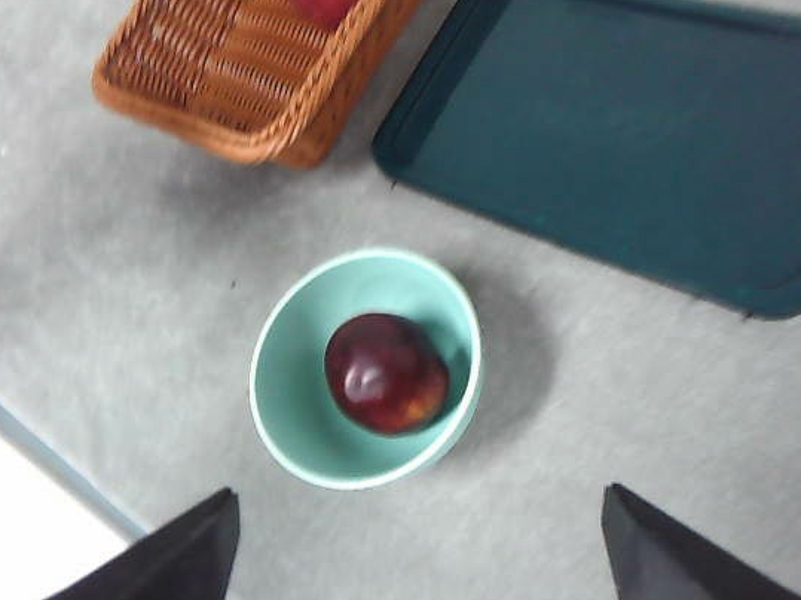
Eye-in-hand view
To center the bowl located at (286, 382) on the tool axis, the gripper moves 72 millimetres to the left and 74 millimetres down.
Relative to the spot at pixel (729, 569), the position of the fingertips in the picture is higher.
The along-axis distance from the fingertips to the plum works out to 183 millimetres.
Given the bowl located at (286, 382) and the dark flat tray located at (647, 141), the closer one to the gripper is the bowl.
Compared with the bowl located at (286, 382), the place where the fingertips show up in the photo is lower.
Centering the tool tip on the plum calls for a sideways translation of 16 millimetres to the left.
